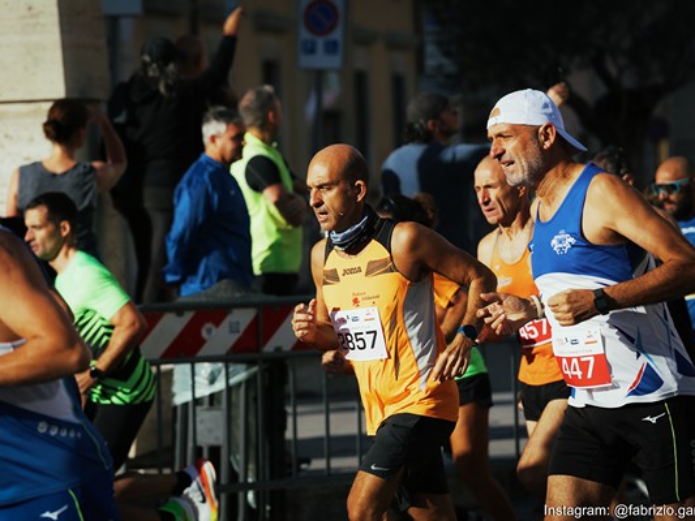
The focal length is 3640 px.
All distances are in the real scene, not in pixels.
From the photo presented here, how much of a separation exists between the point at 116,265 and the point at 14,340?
1118 cm

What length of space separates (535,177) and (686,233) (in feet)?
22.5

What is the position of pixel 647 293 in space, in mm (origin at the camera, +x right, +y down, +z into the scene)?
(1019, 113, 12385)

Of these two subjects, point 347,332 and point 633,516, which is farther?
point 633,516

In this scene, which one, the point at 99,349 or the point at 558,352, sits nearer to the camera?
the point at 558,352

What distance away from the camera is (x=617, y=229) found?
41.5 feet

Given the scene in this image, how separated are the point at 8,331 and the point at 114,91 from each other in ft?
40.0

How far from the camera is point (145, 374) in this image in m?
17.2

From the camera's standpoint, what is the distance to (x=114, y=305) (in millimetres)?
16467

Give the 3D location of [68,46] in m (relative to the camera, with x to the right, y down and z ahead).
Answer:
(-1.62, -1.25, 21.17)

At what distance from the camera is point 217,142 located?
809 inches

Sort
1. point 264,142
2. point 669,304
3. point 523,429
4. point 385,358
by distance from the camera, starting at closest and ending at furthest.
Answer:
point 385,358
point 669,304
point 264,142
point 523,429

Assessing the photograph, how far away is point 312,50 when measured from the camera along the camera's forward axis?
26781 millimetres

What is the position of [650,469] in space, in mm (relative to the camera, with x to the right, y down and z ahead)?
(1080, 747, 13010)

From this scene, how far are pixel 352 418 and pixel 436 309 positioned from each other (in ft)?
28.5

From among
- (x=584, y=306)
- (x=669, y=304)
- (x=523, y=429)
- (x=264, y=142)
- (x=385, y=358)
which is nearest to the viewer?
(x=584, y=306)

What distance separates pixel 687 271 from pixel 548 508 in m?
1.26

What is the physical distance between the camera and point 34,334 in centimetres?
1030

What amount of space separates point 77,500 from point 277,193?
10731 mm

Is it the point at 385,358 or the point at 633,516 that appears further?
the point at 633,516

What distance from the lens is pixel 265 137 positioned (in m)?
21.9

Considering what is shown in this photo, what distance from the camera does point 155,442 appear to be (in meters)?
21.7

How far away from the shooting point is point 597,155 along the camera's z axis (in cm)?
1977
